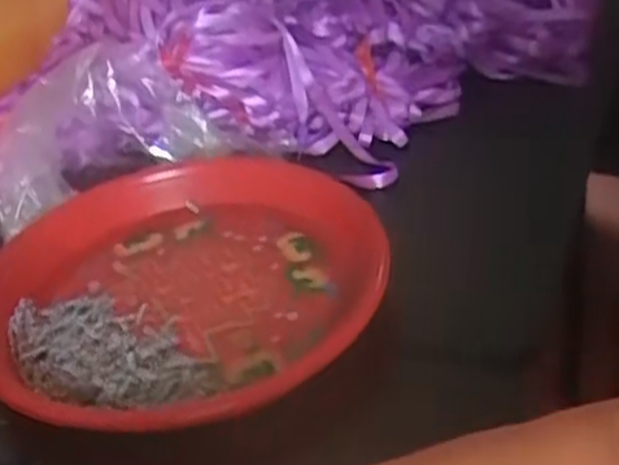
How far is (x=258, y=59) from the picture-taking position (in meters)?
0.628

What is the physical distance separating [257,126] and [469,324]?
0.681m

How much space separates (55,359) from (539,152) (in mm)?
600

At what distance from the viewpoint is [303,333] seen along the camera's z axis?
47.2 cm

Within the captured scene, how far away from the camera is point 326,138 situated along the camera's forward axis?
65.5cm

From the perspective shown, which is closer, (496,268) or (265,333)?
(265,333)

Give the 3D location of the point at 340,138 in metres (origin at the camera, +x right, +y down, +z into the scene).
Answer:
(0.023, -0.071, 0.646)

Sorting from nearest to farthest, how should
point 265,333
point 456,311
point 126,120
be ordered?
point 265,333
point 126,120
point 456,311

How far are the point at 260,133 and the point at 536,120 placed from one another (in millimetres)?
303

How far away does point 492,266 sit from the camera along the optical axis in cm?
112.6

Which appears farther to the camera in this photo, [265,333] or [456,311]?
[456,311]

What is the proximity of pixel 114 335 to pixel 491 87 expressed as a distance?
0.407 metres

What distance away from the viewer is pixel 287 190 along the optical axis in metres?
0.568

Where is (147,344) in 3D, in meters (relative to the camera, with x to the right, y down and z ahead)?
(-0.089, 0.061, 0.468)

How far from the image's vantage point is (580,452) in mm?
305

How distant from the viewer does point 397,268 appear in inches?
41.40

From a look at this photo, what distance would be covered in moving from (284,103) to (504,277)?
60.3 cm

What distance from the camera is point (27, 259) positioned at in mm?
529

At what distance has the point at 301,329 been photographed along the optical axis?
1.558 ft

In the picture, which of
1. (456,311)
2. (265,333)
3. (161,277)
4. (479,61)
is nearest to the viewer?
(265,333)

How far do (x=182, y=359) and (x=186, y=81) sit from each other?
0.238 metres

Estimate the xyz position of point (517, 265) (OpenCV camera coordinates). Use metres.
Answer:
(0.278, 0.044, 1.151)

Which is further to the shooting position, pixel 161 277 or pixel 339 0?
pixel 339 0
